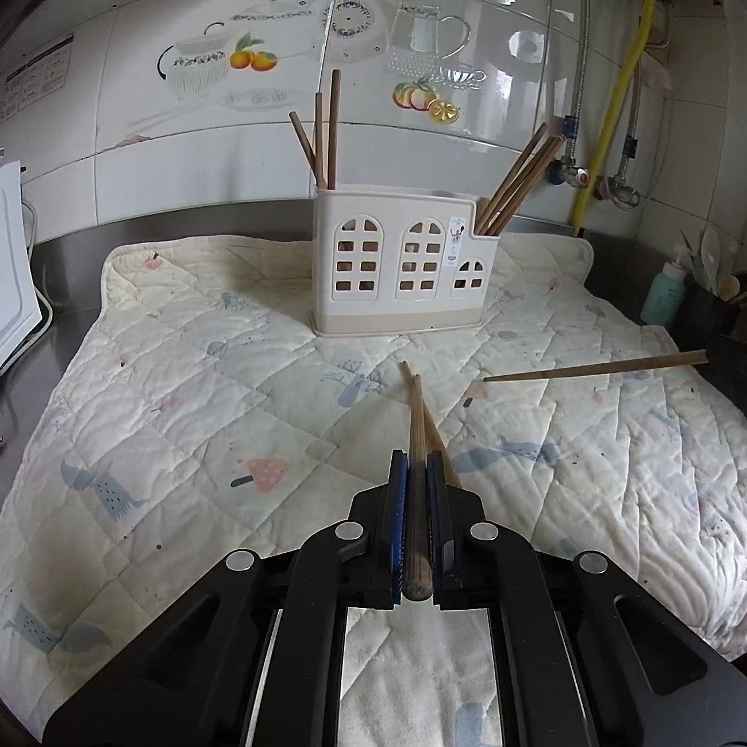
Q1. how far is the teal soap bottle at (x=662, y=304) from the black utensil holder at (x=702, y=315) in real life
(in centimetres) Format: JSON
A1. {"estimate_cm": 8.2}

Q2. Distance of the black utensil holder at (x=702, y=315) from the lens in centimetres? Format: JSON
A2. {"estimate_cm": 44.9}

